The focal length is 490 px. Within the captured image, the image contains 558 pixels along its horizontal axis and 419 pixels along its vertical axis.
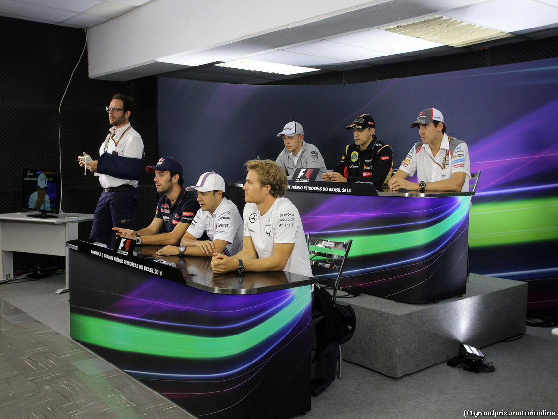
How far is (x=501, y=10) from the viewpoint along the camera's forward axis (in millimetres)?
3912

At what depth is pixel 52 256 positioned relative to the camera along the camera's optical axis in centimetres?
599

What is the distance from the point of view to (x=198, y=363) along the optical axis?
242 centimetres

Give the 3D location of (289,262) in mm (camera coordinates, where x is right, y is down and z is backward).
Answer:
(60, 298, -2751)

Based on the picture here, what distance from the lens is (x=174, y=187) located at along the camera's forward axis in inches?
141

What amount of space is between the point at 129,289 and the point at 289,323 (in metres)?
1.08

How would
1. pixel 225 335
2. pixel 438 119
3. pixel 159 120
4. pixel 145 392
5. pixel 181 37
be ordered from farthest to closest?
1. pixel 159 120
2. pixel 181 37
3. pixel 438 119
4. pixel 145 392
5. pixel 225 335

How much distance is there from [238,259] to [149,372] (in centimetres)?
90

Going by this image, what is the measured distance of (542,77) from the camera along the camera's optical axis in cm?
453

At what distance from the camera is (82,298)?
341 centimetres

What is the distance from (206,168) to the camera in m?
6.05

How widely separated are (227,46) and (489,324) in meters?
3.13

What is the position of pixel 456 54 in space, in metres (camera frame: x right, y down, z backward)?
(2.19, -1.91, -6.08)

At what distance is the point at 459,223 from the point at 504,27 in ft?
7.44

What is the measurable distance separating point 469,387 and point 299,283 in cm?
138

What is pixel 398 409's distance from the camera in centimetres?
265

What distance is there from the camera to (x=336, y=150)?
21.2 ft

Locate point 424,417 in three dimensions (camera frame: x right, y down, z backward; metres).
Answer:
(0.76, 1.08, -2.57)

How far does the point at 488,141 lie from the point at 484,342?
223cm

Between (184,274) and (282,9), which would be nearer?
(184,274)

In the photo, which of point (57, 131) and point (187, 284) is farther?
point (57, 131)

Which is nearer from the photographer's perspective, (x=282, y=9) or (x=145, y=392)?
(x=145, y=392)

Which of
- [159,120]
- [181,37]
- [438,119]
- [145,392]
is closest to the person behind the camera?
[145,392]
